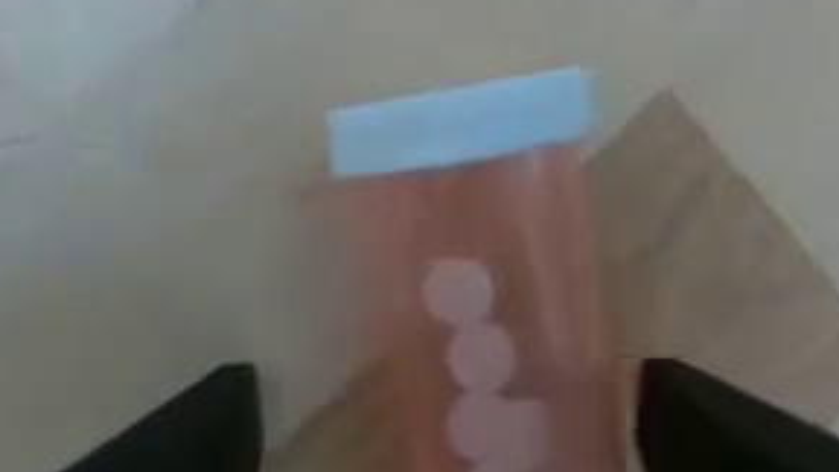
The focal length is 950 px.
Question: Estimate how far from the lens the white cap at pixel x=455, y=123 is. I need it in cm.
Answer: Roughly 9.6 centimeters

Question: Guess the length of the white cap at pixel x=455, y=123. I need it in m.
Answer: Roughly 0.029 meters

